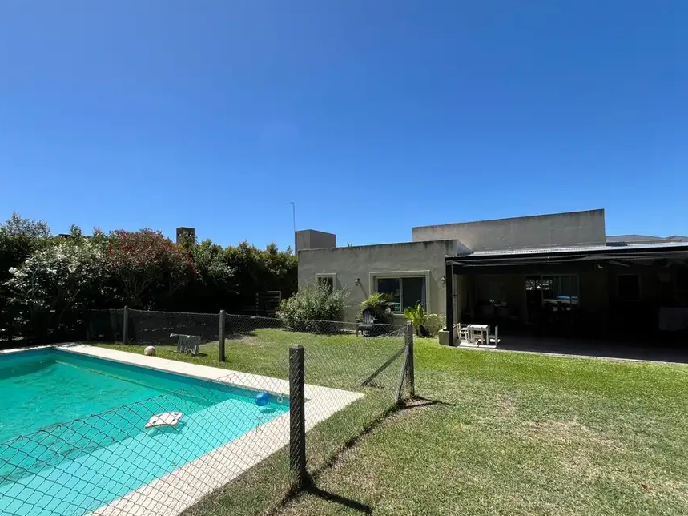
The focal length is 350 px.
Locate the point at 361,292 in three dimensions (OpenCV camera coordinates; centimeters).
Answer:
(82, 163, 1605)

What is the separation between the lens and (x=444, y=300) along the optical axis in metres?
13.9

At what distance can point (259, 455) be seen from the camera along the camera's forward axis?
162 inches

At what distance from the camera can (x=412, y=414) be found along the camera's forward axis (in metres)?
5.26

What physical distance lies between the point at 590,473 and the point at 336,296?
12.4m

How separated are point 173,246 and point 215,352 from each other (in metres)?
6.64

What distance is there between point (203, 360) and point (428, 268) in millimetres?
9171

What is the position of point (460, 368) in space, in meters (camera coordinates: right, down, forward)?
(2.77, 2.65, 8.28)

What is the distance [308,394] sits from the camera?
624cm

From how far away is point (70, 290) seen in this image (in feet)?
41.8

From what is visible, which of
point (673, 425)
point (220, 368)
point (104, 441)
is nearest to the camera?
point (673, 425)

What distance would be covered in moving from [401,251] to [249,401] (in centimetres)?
999

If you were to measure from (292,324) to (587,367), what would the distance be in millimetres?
10527

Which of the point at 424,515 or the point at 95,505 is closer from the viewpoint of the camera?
the point at 424,515

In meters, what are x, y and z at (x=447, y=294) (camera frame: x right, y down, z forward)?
(3.43, 1.26, 11.63)

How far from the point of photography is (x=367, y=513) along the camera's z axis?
2.90 meters

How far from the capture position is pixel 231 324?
52.8 feet

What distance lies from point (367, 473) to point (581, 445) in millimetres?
2765

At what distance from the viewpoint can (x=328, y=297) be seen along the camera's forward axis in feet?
50.8

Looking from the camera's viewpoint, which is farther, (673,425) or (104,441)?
(104,441)

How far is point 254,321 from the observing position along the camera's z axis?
18.5m

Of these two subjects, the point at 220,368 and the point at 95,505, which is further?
the point at 220,368

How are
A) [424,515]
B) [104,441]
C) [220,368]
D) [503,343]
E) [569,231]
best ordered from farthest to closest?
[569,231] → [503,343] → [220,368] → [104,441] → [424,515]
